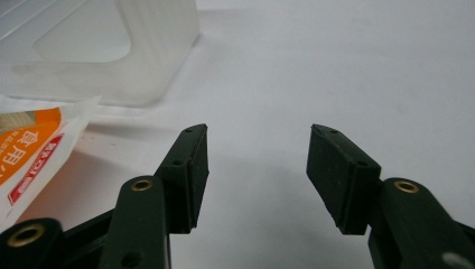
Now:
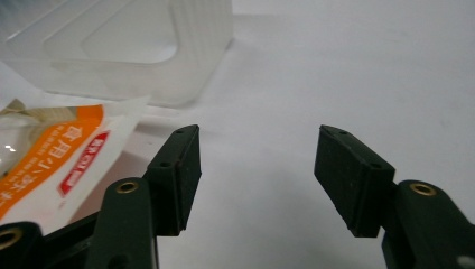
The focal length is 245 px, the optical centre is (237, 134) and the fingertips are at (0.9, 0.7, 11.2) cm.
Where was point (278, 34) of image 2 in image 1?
[245, 28]
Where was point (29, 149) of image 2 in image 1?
out of view
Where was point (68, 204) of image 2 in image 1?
[14, 212]
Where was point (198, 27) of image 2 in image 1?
[156, 24]
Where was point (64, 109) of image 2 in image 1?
[22, 114]
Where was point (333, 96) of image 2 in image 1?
[299, 89]
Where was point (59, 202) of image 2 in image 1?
[8, 210]
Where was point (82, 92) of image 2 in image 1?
[44, 96]
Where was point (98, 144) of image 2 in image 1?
[51, 148]
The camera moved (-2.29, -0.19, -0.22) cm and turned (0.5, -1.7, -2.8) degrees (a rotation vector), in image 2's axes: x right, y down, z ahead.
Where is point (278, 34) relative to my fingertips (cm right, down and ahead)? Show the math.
In image 1: (245, 28)
Lens distortion: small
Corrected for the turn = (245, 28) rotated by (-0.5, 1.7, 2.8) degrees = (257, 31)
Disparity in x = 257 - 278 = -21 px
Pixels from centre = 257 - 237 = 20 px
Depth = (focal length × move right - pixels from centre × move ahead) / disparity = (245 × (-2.29) - 20 × (-0.22)) / (-21) = (-561.05 - (-4.4)) / (-21) = -556.65 / (-21) = 26.5 cm
Right of the camera = (x - centre x) × depth / focal length = (278 - 237) × 26.5 / 245 = 4.4 cm
Down from the camera = (y - centre y) × depth / focal length = (34 - 134) × 26.5 / 245 = -10.8 cm
From the fingertips = (right, down, depth) - fingertips = (4.4, -10.8, 26.5) - (0.9, 0.7, 11.2) = (3.5, -11.5, 15.3) cm
Would closing now pinch that exact spot? no
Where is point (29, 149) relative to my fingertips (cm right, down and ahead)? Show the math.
In image 1: out of view, so can't triangulate
Depth ≈ 18.4 cm
Right of the camera ≈ -15.8 cm
Down from the camera ≈ 1.2 cm
From the fingertips = (right, down, depth) - fingertips = (-15.8, 1.2, 18.4) - (0.9, 0.7, 11.2) = (-16.7, 0.5, 7.2) cm
Would closing now pinch that exact spot? no
